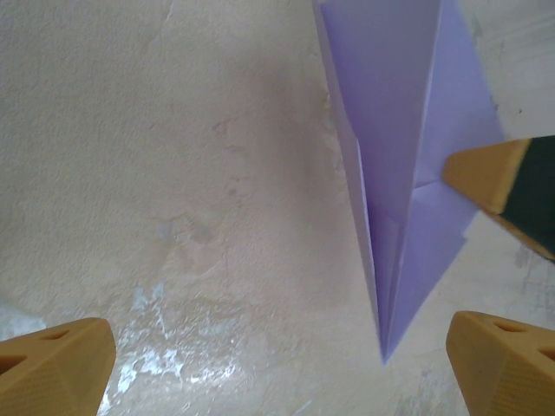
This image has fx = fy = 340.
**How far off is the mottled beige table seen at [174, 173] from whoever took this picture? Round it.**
16cm

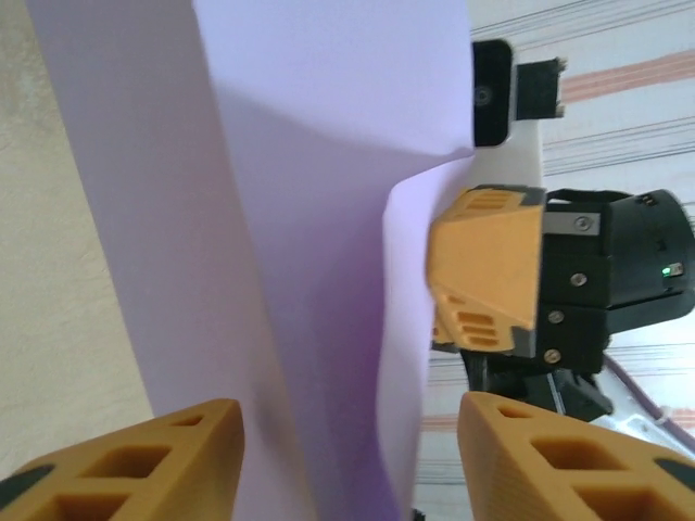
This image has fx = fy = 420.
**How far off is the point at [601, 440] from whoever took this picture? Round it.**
7cm

